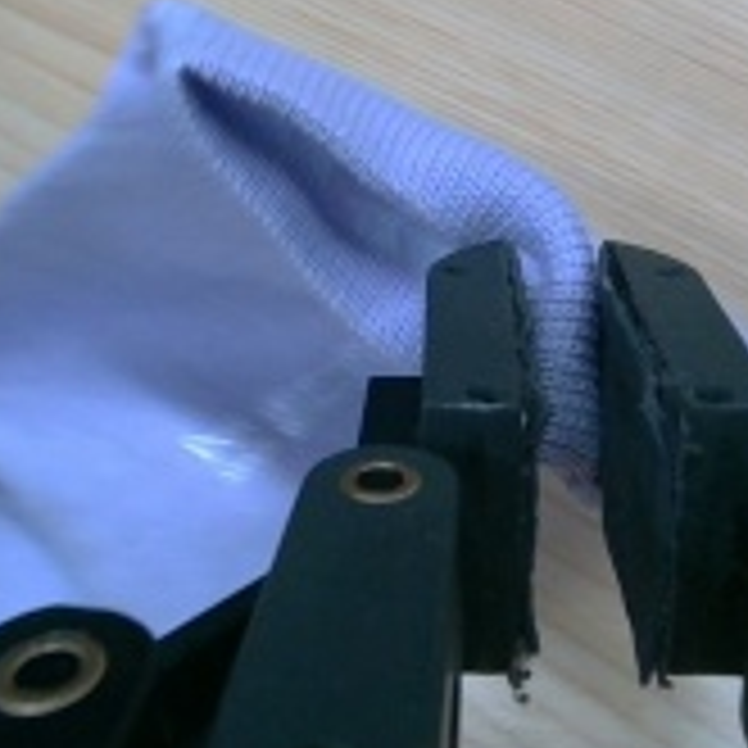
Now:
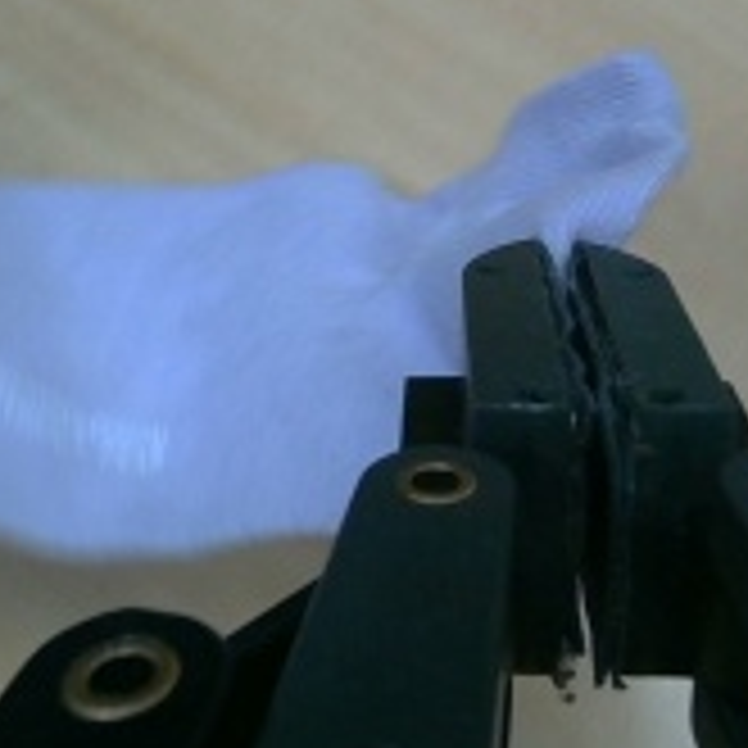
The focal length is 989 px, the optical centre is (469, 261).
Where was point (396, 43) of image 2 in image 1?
[348, 16]
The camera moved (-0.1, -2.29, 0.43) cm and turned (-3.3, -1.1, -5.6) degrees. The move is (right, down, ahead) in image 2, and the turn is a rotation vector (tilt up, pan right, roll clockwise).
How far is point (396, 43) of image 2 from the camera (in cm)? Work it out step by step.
In image 1: (348, 16)
Lens distortion: small
With the camera's turn undone = (348, 16) rotated by (3.3, 1.1, 5.6) degrees = (393, -55)
Disparity in y = -55 - 43 = -98 px
Pixels from centre = -55 - 261 = -316 px
Depth = (focal length × move down - pixels from centre × move ahead) / disparity = (989 × (-2.29) - (-316) × 0.43) / (-98) = (-2264.81 - (-135.88)) / (-98) = -2128.93 / (-98) = 21.7 cm
